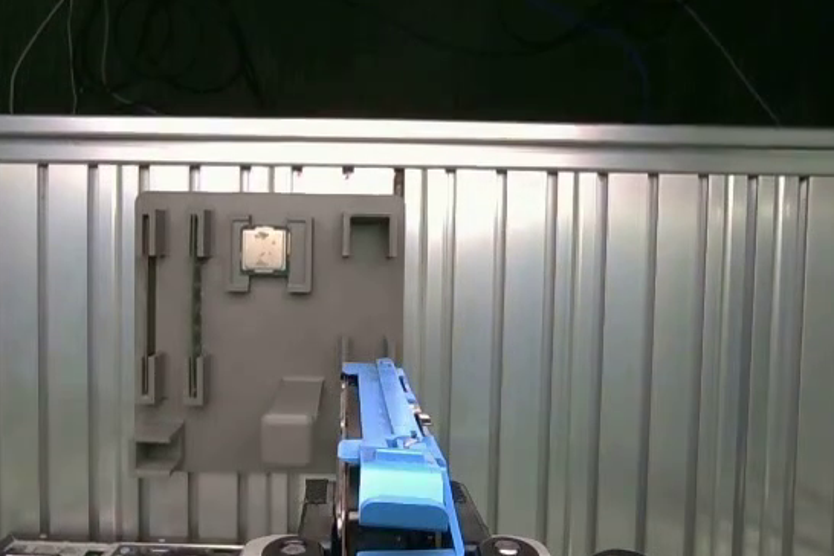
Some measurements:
<question>Does the grey parts holder near (268, 289) fit in 14 cm of space side to side?
A. Yes
B. No</question>
<answer>B.</answer>
